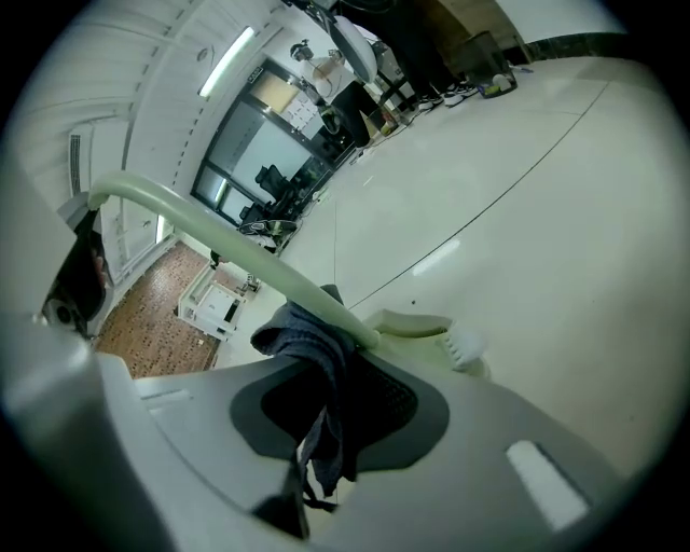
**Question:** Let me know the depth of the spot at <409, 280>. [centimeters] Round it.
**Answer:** Its depth is about 27 cm.

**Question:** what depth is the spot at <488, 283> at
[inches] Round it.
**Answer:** Maybe 7 in.

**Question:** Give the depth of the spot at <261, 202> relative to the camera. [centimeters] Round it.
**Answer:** 325 cm from the camera.

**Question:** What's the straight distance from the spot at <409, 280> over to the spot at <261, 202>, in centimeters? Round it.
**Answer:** They're about 391 cm apart.

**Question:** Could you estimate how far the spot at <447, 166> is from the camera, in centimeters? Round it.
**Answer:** Somewhere near 35 cm.

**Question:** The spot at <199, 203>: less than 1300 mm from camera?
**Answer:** No.

